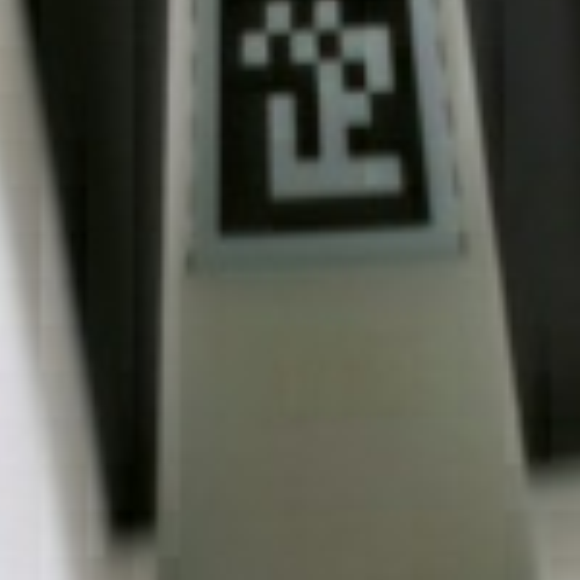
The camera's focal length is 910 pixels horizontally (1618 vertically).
> From the camera's viewpoint, is pixel <118, 316> closer in than pixel <258, 362>? Return a boolean.
False
> Depth-wise, which is further back, pixel <147, 153> or pixel <292, 362>?
Pixel <147, 153>.
> Range to pixel <124, 461>? No need to be exact.
About 223 mm.
> Depth estimate for pixel <391, 478>, please. No need to be exact.
About 80 mm.
> Depth of pixel <559, 159> from the viewer? No need to be exact.
About 203 mm.
> Estimate the true distance between pixel <258, 362> and pixel <147, 153>. No need to be exact.
About 126 mm.
